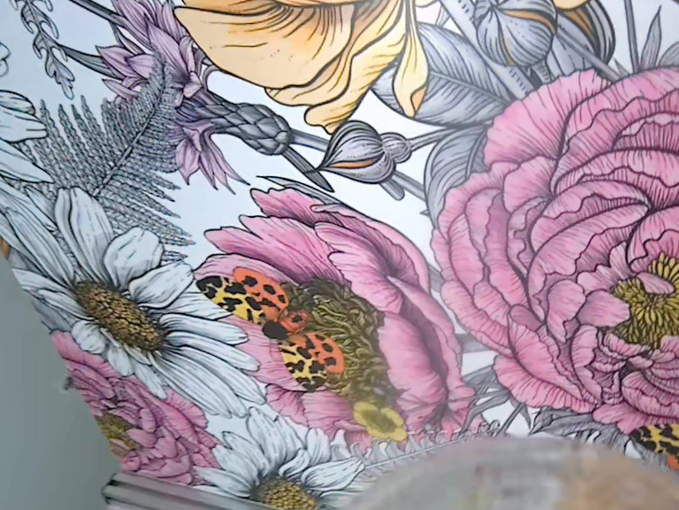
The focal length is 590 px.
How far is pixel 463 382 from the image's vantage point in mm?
548

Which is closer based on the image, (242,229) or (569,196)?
(569,196)

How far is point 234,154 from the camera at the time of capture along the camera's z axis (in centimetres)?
49.4

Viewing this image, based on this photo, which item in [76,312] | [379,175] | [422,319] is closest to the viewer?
[379,175]

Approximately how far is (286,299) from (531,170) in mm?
273

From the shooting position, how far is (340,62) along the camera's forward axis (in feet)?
1.326

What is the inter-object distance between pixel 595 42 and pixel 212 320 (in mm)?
449

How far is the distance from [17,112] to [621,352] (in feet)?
1.691

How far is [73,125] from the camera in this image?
0.548 m

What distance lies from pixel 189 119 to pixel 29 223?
24.4cm

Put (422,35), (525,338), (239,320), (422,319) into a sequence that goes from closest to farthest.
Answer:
1. (422,35)
2. (525,338)
3. (422,319)
4. (239,320)

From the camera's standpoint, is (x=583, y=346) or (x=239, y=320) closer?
(x=583, y=346)

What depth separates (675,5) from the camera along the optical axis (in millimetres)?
288

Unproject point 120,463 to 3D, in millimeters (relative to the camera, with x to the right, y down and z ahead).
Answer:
(-275, 263, 923)

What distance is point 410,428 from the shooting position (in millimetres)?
625

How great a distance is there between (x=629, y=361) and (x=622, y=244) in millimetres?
116

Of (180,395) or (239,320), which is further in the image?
(180,395)

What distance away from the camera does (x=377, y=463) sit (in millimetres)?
692

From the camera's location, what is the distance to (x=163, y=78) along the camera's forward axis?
1.567 ft

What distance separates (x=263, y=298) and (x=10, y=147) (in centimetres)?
23.0

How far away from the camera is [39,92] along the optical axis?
54.1 centimetres

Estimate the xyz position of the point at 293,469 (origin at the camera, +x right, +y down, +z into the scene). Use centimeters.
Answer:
(-4.6, 24.4, 76.8)

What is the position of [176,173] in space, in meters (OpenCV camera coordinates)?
(-0.119, -0.060, 0.534)
